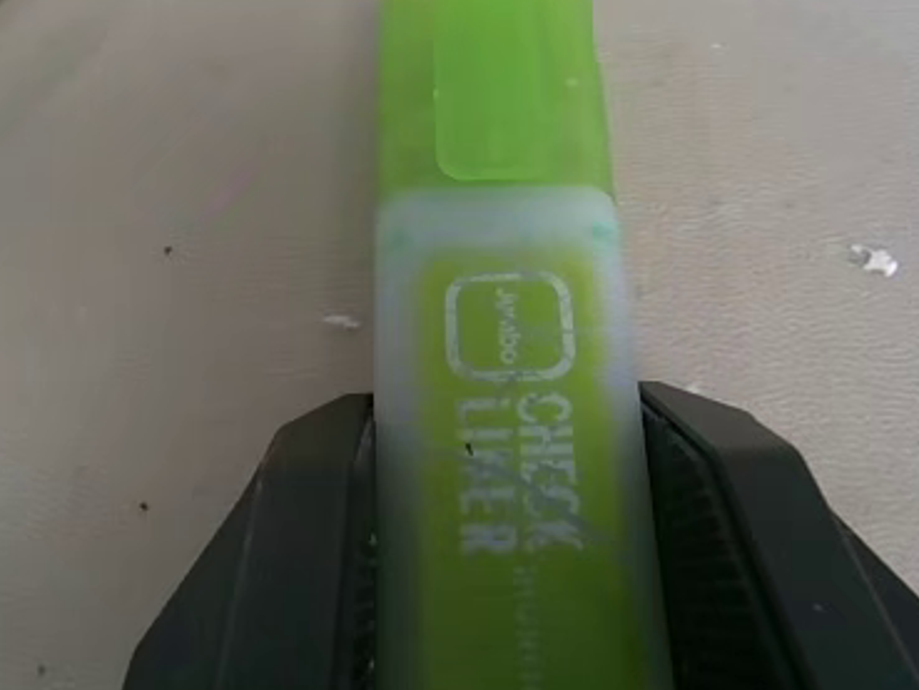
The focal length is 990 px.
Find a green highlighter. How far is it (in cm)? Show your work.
Pixel: (509, 467)
Endpoints: (379, 449), (641, 443)
Size in the image = √((641 - 379)² + (449 - 443)²) = 262 px
Real size ≈ 2.3 cm
Distance from the camera = focal length × real size / size in the image = 990 × 2.3 / 262 = 8.7 cm
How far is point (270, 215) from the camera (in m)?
0.119
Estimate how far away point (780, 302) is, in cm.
11.2
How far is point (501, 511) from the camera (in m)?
0.082
